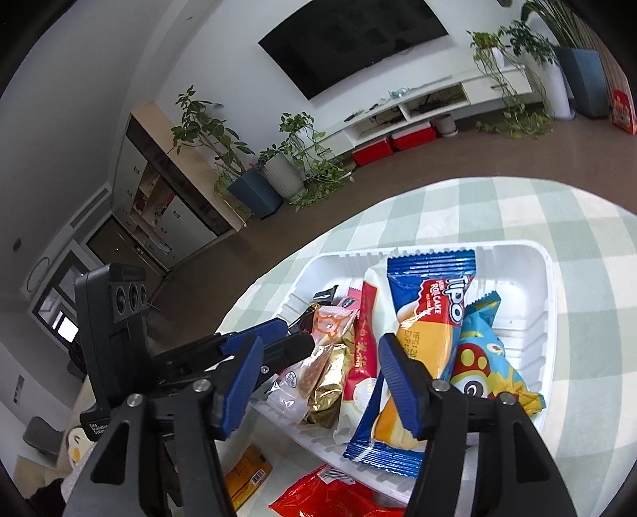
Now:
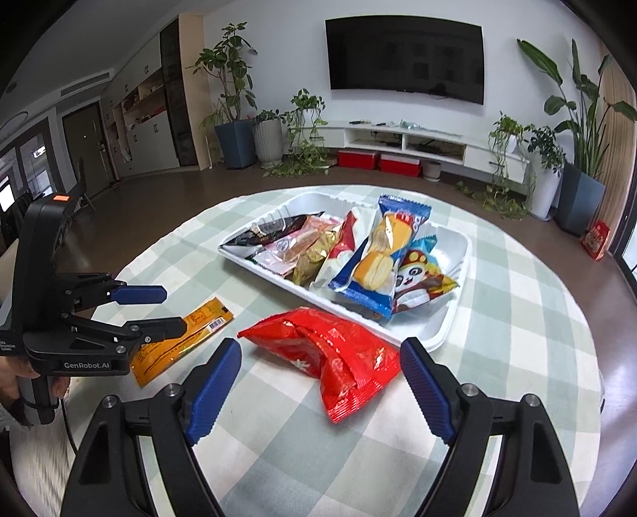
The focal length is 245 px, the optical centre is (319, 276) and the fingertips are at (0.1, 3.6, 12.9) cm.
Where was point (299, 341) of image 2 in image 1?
out of view
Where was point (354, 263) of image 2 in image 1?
[373, 415]
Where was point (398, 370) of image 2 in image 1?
out of view
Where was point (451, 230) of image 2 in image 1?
[513, 244]
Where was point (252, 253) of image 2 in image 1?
[269, 387]
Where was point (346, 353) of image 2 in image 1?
out of view
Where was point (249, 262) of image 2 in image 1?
[265, 406]
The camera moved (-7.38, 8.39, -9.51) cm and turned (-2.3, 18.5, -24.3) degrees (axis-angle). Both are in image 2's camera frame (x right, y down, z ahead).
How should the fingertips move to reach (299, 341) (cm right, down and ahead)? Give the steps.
Same point in image 1: out of view, so can't triangulate
Estimated depth ≈ 16.7 cm
Right of the camera ≈ -1.4 cm
Down from the camera ≈ 4.6 cm
Offset = (right, down, depth) − fingertips = (-1.4, 4.6, 16.7) − (0.1, 3.6, 12.9) = (-1.5, 1.0, 3.8) cm
Between the fingers? no
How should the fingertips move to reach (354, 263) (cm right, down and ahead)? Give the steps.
Same point in image 1: (373, 415)
Lens distortion: too large to triangulate
Estimated depth ≈ 21.9 cm
Right of the camera = (x − centre x) × depth ÷ focal length = (354 − 319) × 21.9 ÷ 245 = 3.1 cm
Down from the camera = (y − centre y) × depth ÷ focal length = (263 − 276) × 21.9 ÷ 245 = -1.2 cm
Offset = (right, down, depth) − fingertips = (3.1, -1.2, 21.9) − (0.1, 3.6, 12.9) = (3.0, -4.8, 9.0) cm
Between the fingers? no
